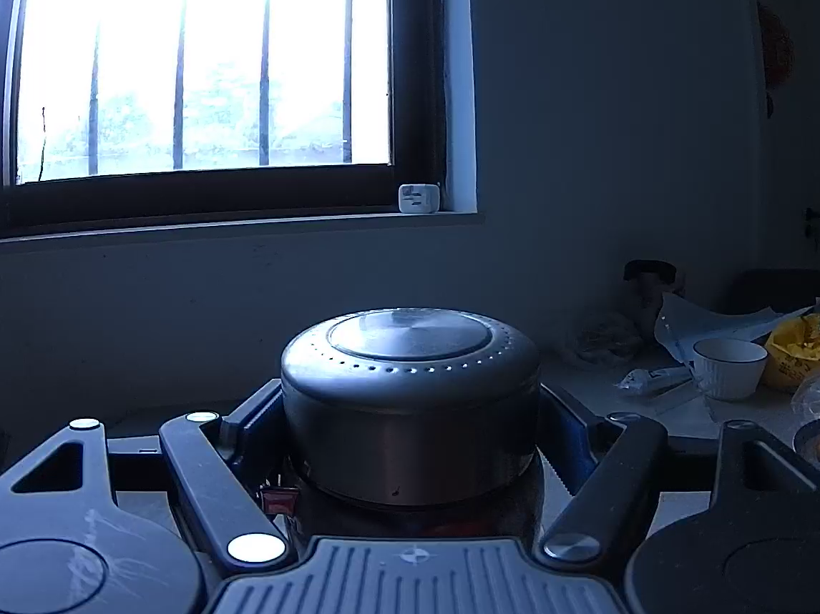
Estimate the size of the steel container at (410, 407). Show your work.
Real span ≈ 5.3 cm
Edge pixels: (284, 408), (537, 408)
Span in pixels = 537 − 284 = 253 px
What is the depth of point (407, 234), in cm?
79.8
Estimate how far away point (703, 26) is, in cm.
99.6
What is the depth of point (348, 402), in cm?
9.6
